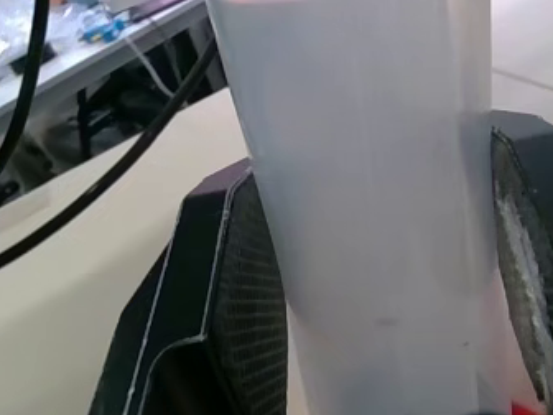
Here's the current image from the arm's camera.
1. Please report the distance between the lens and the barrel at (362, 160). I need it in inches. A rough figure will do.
~3 inches
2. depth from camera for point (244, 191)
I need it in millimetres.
~86 millimetres
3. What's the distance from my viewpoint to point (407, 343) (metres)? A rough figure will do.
~0.09 metres
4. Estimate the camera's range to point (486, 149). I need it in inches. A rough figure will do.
~3 inches
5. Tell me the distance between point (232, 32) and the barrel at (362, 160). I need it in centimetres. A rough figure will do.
~2 centimetres
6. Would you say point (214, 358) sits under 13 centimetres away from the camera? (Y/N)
Y
